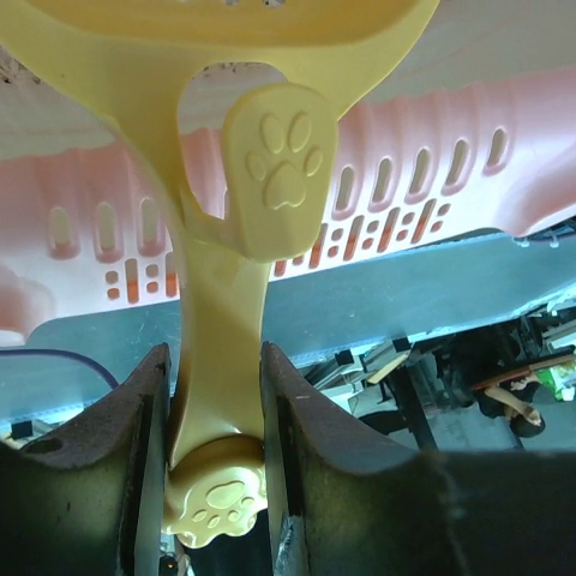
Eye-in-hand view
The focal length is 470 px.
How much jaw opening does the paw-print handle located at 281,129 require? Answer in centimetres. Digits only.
2.0
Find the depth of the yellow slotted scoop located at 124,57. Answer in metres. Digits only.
0.080
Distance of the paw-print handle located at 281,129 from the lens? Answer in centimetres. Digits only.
8.2
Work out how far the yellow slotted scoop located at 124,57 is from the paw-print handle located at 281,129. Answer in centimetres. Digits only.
3.0
